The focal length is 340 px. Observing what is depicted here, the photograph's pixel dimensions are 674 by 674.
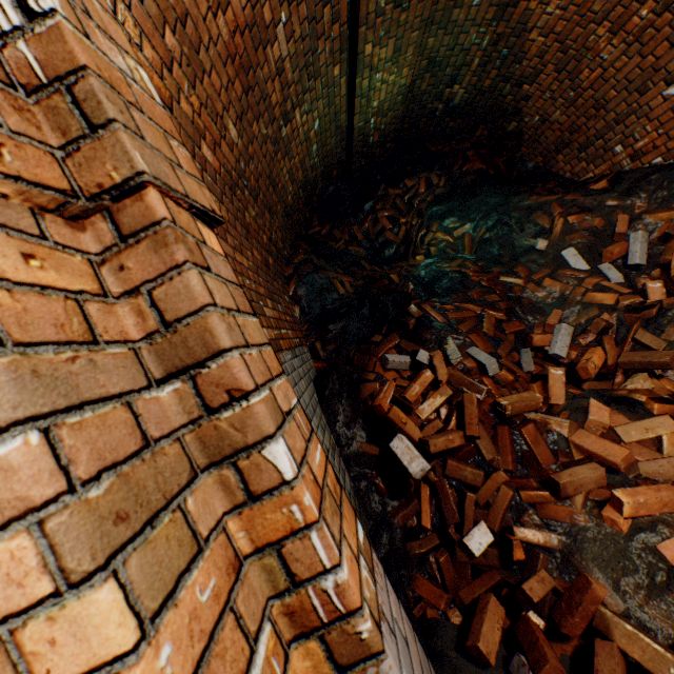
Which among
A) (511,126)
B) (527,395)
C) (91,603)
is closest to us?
(91,603)

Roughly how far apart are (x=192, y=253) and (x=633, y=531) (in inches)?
101

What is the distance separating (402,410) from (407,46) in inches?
151

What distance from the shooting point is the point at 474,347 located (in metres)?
2.89

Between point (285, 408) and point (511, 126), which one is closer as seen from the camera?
point (285, 408)

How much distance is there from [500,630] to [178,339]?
2.32m

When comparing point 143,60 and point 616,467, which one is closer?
point 143,60

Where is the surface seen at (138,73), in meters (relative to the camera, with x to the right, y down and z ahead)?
(-0.52, -0.69, 0.88)

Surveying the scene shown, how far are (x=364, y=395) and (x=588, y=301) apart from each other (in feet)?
7.69

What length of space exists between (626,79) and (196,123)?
14.9 feet

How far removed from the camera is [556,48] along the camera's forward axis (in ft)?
12.3

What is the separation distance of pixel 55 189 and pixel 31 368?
332 mm

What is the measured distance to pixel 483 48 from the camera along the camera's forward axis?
3984 millimetres

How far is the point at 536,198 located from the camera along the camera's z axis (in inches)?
163

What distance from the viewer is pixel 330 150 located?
491 cm

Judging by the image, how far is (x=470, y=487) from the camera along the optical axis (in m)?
2.32

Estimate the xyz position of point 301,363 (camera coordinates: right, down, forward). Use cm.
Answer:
(-33, 25, 318)

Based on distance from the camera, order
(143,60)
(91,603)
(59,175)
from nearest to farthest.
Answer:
(91,603)
(59,175)
(143,60)

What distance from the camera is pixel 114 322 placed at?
0.61 meters

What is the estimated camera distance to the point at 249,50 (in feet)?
7.63

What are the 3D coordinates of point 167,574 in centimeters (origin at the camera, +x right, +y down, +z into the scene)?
(-23, 33, 46)

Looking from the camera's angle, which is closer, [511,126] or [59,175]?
[59,175]

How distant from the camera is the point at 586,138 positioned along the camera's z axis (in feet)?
14.4
